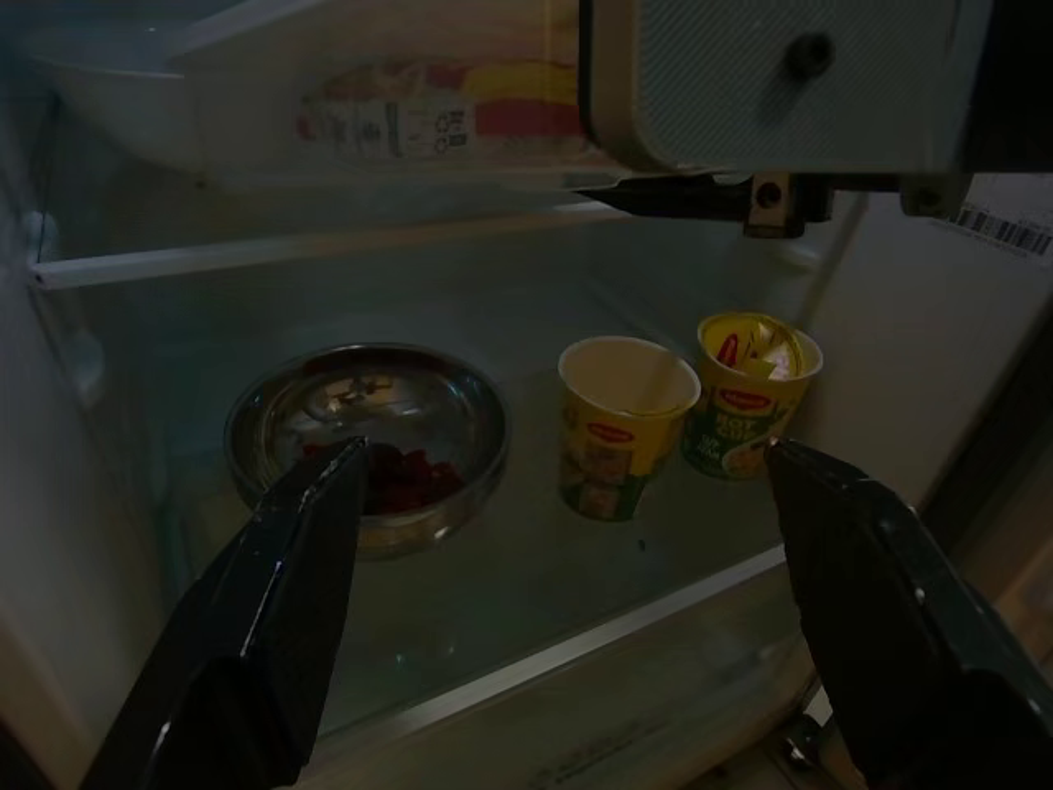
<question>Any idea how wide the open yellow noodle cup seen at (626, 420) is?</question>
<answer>About 0.071 m</answer>
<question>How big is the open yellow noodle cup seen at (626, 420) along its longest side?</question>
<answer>About 0.119 m</answer>
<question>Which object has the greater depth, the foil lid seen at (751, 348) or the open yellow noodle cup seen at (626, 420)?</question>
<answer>The foil lid</answer>
